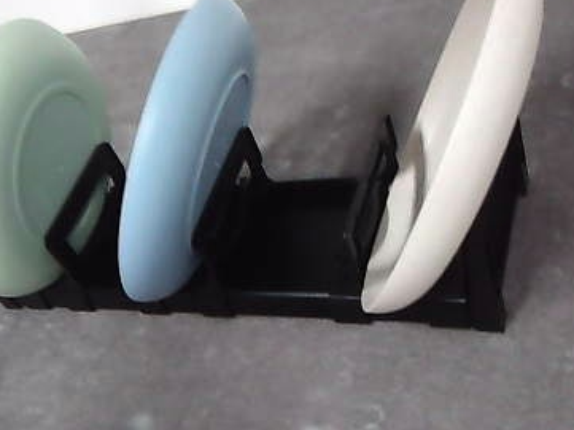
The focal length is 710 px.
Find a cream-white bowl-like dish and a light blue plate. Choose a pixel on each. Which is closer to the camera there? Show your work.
Cream-white bowl-like dish: pixel (458, 139), depth ≈ 29.1 cm
Light blue plate: pixel (182, 144), depth ≈ 37.5 cm
Comparison: 29.1 < 37.5
Answer: cream-white bowl-like dish
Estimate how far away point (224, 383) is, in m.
0.468
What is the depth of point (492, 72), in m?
0.286
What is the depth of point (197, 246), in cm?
45.2
